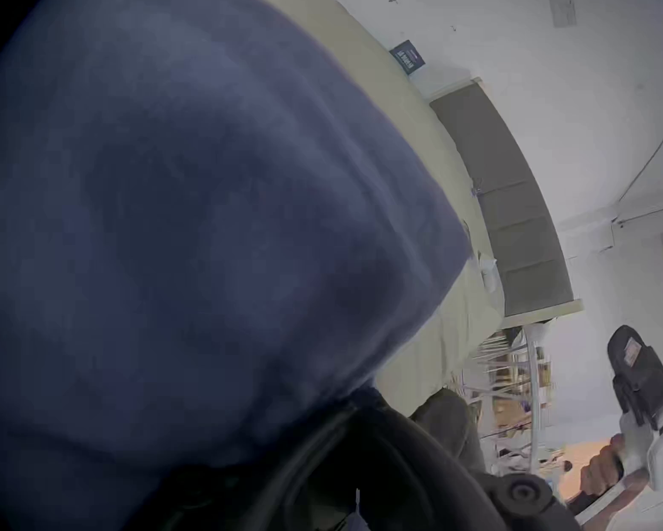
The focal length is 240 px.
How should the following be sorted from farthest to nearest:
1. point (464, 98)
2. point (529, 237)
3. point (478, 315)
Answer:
1. point (464, 98)
2. point (529, 237)
3. point (478, 315)

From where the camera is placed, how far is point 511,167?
0.738 m

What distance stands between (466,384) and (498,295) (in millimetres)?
1379

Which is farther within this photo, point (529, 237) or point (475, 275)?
point (529, 237)

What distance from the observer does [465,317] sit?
0.390 meters

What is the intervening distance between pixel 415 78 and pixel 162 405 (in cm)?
142.3

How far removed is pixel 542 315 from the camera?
63.8 cm

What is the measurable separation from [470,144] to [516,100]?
769 mm

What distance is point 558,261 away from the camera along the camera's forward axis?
1.981ft

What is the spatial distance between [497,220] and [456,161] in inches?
10.61

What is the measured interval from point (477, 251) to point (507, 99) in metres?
1.239

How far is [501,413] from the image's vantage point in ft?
6.570

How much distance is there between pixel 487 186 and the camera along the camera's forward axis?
798 mm

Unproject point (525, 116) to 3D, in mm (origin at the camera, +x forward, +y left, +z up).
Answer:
(1081, -1259, 1073)

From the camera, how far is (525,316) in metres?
0.677

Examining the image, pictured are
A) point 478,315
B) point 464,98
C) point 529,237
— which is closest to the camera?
point 478,315

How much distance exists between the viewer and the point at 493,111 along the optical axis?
79.7 cm

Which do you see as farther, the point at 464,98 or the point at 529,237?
the point at 464,98

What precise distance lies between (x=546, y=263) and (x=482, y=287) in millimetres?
356

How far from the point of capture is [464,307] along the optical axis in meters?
0.399

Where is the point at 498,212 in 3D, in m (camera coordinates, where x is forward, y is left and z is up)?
(0.763, -0.626, 0.219)

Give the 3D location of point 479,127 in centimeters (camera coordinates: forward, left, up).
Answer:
(83.3, -63.3, 64.1)
